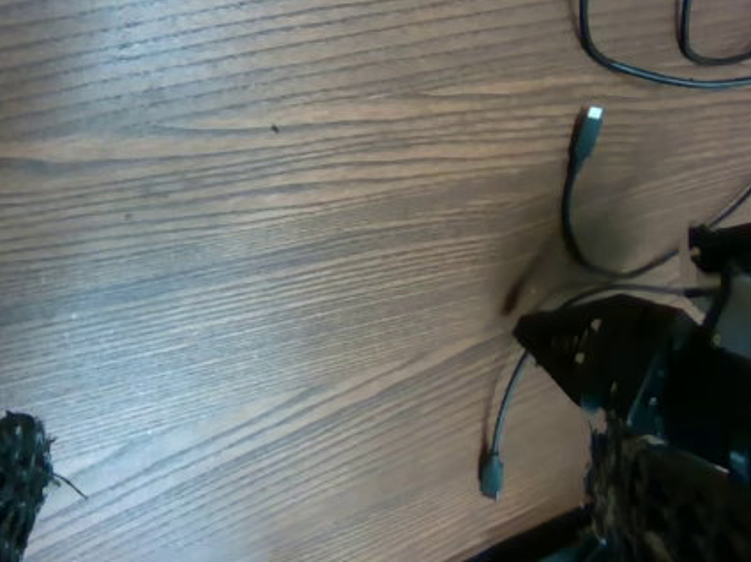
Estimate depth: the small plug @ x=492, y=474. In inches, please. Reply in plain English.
The camera is separated from the small plug @ x=492, y=474 by 16.9 inches.
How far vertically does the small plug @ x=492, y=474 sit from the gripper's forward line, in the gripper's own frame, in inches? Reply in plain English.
From the hand camera's perspective, the small plug @ x=492, y=474 is offset from the gripper centerline by 10.7 inches down.
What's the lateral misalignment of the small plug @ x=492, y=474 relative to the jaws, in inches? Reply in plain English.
Lining my fingers up with the small plug @ x=492, y=474 takes a sideways move of 4.9 inches to the right.
